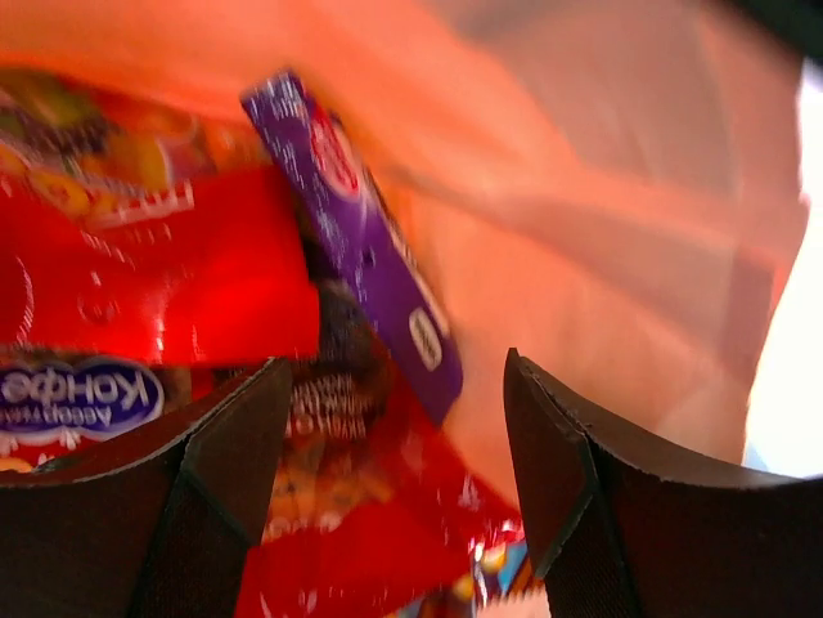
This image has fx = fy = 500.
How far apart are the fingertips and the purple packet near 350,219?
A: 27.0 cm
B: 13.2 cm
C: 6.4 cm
C
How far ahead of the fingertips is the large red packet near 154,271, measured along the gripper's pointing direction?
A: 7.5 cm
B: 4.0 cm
A
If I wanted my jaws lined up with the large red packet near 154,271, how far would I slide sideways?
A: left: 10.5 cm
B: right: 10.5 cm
A
